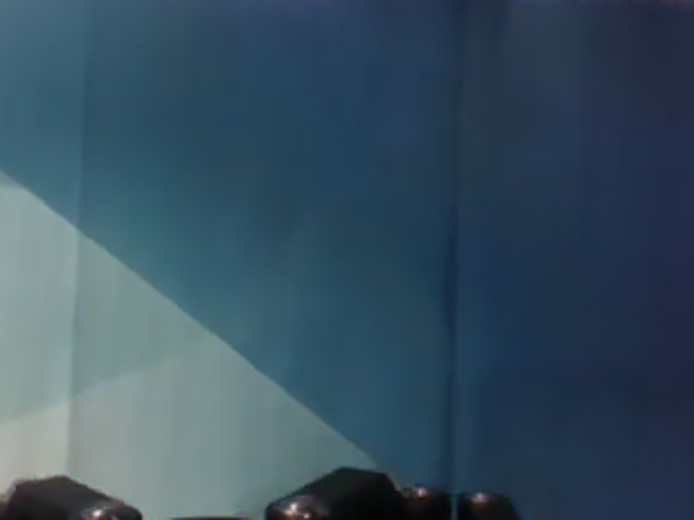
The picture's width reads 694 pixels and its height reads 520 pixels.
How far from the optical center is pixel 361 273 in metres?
0.542

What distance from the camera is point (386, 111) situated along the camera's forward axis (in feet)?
1.782

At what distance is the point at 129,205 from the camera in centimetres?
53.1

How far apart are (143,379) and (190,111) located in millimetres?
145

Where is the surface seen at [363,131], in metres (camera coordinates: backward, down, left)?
(-0.542, -0.068, -0.009)

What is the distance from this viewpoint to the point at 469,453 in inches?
21.56

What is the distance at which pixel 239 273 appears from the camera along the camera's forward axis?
537mm

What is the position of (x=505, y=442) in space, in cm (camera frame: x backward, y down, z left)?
(-54.9, 9.4, -8.1)

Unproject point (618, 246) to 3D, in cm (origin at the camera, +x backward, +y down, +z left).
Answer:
(-55.4, -0.8, -14.0)

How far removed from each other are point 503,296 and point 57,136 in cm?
25.1

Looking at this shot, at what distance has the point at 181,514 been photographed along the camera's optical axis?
53.5 cm

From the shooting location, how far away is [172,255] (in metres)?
0.534

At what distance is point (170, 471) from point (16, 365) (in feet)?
0.323

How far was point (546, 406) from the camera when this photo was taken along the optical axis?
1.807 feet

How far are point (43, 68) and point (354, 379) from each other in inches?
9.22

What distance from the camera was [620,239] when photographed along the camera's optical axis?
1.817 ft

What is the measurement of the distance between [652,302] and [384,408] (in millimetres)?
149

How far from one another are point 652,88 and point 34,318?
34.7 cm
